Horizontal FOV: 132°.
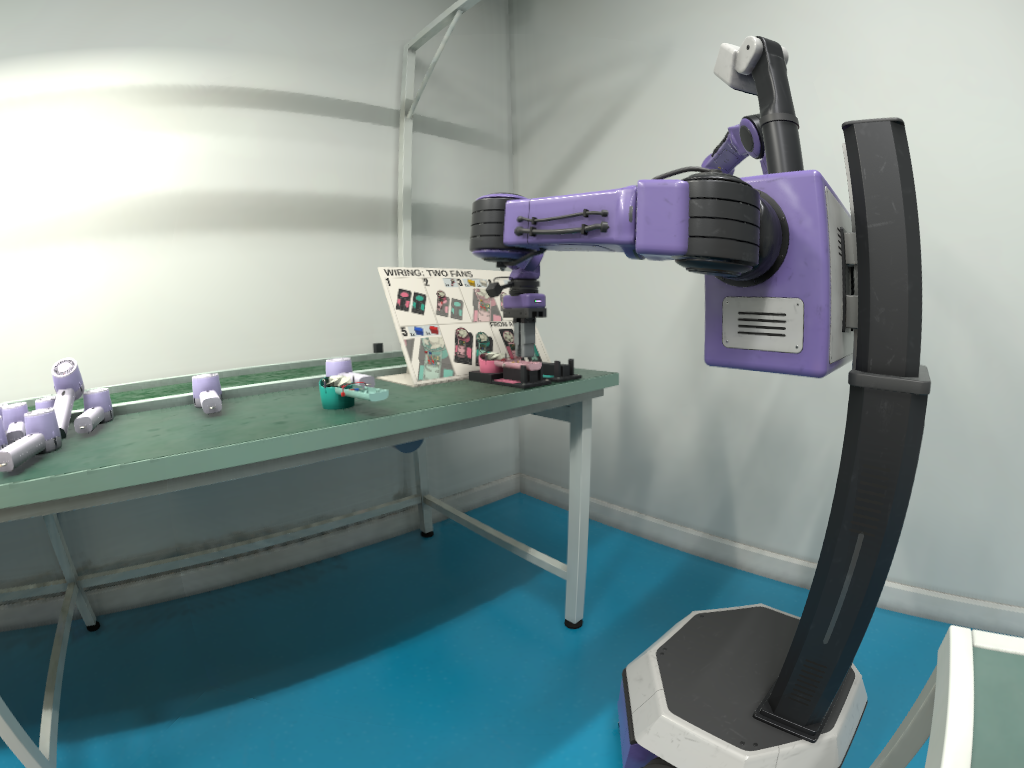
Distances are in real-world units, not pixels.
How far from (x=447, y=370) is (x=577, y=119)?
1.36 metres

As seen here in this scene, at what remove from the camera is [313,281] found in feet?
4.69

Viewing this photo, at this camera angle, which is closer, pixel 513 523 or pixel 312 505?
pixel 312 505

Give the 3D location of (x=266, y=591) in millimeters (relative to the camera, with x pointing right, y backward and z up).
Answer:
(-855, -1274, -722)

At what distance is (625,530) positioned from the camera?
174.7cm

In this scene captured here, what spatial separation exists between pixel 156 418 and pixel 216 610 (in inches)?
35.66

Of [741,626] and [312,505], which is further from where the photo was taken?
[312,505]

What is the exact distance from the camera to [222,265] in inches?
47.26

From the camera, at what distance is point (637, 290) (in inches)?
62.67

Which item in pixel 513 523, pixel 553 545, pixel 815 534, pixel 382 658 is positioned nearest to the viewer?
pixel 382 658

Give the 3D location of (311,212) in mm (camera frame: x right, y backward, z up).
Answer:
(-706, -1383, 604)

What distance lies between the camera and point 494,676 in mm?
978

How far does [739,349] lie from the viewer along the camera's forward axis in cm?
50.0

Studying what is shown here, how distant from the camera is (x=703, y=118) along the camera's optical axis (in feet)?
4.14

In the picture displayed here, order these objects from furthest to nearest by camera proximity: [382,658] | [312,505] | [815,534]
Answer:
[312,505] → [815,534] → [382,658]

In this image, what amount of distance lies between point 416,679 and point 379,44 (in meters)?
2.23

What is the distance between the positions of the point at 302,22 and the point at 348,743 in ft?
7.48

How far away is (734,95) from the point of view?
3.794 ft

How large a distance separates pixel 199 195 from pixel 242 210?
164mm

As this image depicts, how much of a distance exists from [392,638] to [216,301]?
1.18 metres

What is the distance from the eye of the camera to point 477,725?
31.90 inches

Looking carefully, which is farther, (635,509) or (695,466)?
(635,509)

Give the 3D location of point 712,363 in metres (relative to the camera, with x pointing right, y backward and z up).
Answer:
(0.258, -0.534, 0.026)
